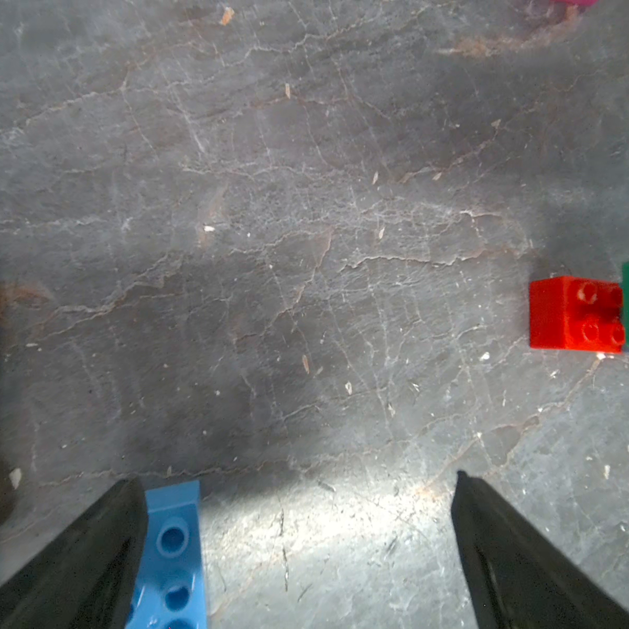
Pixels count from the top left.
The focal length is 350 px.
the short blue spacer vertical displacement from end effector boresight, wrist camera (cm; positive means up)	-4.3
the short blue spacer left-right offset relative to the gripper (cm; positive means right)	-4.1
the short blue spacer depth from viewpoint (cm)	11.4
